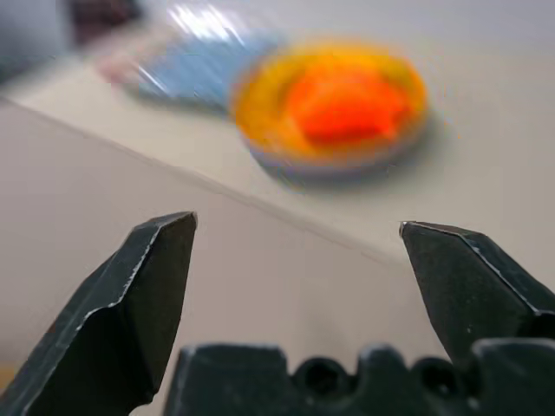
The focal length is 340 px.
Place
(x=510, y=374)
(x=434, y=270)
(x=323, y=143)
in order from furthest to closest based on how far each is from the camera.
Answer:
(x=323, y=143) → (x=434, y=270) → (x=510, y=374)

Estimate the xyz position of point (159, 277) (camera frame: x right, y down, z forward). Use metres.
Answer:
(-0.023, 0.014, 0.070)

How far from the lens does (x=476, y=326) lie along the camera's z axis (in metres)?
0.069

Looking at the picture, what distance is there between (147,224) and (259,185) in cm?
29.8

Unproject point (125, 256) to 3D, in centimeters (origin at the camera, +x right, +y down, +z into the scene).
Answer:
(-2.8, 1.0, 6.6)

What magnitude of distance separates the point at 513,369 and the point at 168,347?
0.064m

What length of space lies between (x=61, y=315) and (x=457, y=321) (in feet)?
0.258

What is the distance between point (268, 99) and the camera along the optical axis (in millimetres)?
401

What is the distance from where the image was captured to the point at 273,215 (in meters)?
0.339

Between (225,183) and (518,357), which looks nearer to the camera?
(518,357)

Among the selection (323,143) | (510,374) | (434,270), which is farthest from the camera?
(323,143)

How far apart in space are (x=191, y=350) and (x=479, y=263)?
0.187 feet

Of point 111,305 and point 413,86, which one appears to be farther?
point 413,86

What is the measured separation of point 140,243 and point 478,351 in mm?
63

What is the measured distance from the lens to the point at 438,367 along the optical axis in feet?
0.178

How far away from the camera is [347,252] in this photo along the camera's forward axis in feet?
0.962

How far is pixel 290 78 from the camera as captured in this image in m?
0.420

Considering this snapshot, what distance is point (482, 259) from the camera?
2.67 inches

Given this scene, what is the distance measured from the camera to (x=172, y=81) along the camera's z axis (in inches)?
20.93

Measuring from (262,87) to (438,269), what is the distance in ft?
1.217

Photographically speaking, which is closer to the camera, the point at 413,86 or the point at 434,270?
the point at 434,270

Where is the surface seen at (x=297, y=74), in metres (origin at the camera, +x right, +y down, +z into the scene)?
(0.032, -0.166, 0.424)

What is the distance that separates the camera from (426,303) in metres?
0.089
